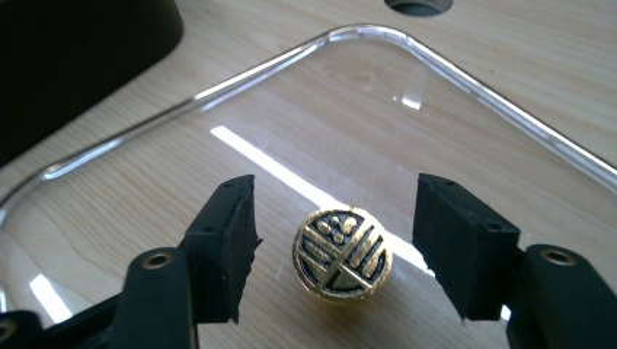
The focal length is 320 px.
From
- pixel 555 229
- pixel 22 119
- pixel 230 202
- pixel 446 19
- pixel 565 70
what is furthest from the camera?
pixel 446 19

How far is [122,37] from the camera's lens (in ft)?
0.591

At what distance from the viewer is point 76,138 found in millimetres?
175

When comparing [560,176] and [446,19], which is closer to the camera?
[560,176]

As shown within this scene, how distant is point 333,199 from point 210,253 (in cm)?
8.6

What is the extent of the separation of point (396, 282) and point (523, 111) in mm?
119

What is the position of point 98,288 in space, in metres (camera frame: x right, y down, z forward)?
(-0.087, 0.047, 0.130)

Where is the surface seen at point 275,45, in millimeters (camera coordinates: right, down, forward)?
(-21, -87, 210)

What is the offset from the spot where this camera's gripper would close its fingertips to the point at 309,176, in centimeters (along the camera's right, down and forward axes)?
(-0.8, -0.8, 4.2)

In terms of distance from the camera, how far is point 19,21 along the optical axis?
0.142 metres

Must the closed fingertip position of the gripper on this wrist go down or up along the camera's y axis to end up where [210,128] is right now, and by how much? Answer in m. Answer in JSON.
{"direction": "up", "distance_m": 0.034}

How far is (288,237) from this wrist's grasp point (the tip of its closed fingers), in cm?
3.6

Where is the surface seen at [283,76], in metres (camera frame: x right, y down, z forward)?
(-0.015, -0.061, 0.193)

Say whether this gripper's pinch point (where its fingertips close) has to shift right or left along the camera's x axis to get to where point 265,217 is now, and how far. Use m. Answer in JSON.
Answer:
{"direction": "left", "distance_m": 0.028}

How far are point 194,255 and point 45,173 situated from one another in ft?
0.484

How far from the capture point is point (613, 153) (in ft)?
0.500

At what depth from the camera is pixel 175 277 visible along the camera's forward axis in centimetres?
6.0

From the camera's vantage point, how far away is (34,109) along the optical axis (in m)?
0.164

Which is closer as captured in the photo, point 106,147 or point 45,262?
point 45,262

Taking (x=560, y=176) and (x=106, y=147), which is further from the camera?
(x=106, y=147)

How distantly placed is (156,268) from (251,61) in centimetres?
16.7

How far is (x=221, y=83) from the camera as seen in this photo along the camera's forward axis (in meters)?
0.193

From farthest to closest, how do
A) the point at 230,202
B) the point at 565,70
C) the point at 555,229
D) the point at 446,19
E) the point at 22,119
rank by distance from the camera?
the point at 446,19, the point at 565,70, the point at 22,119, the point at 555,229, the point at 230,202

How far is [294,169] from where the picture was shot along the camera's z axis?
0.157 m

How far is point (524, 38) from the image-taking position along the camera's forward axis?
0.657 feet

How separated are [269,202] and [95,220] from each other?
8.3 cm

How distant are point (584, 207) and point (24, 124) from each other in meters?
0.274
